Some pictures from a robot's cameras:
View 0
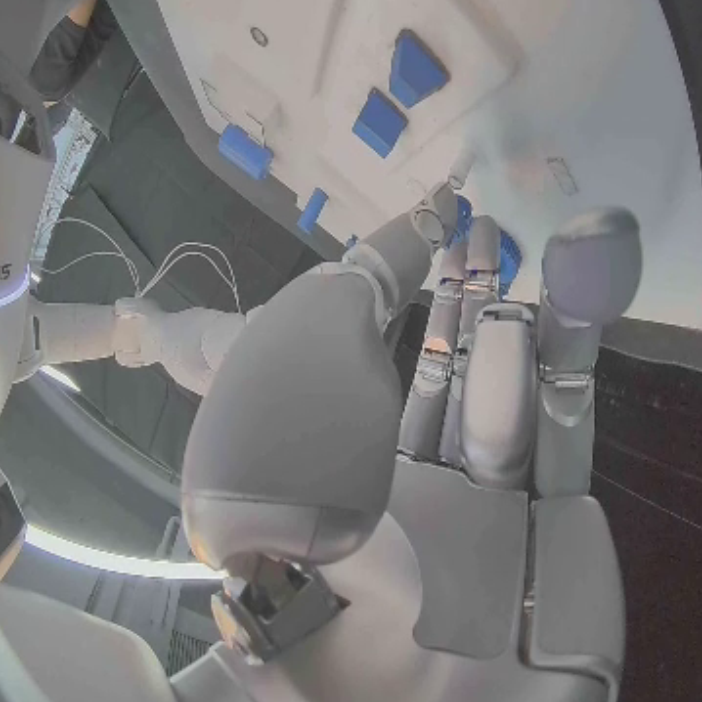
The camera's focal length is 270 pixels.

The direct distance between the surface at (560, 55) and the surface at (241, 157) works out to 12.2 inches.
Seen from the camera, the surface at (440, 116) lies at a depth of 3.7 inches.
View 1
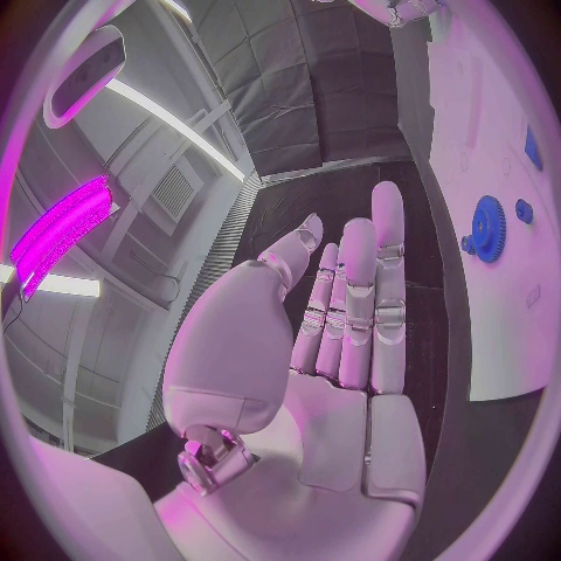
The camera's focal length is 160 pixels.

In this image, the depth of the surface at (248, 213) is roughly 53.3 inches.
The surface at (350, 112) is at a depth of 31.8 inches.
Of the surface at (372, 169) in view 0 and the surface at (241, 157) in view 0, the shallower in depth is the surface at (372, 169) in view 0.
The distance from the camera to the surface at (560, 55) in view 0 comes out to 1.7 inches.
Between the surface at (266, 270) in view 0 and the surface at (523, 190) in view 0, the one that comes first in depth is the surface at (523, 190) in view 0.
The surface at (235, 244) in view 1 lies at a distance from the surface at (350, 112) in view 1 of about 46.6 inches.
